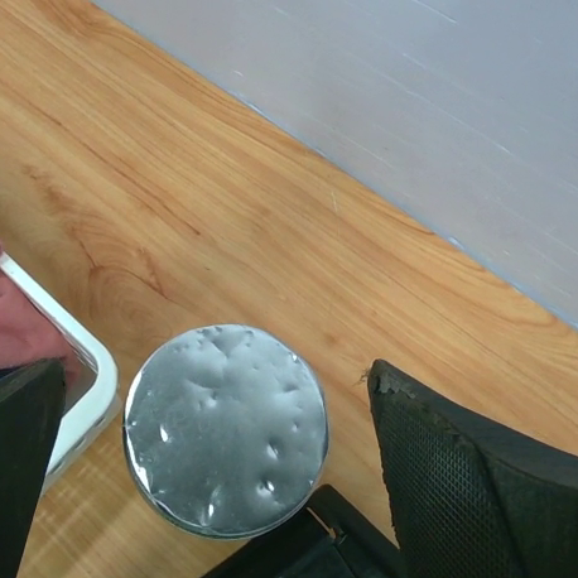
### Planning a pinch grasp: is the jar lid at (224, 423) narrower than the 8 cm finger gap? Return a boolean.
True

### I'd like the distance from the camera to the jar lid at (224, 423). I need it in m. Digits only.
0.145

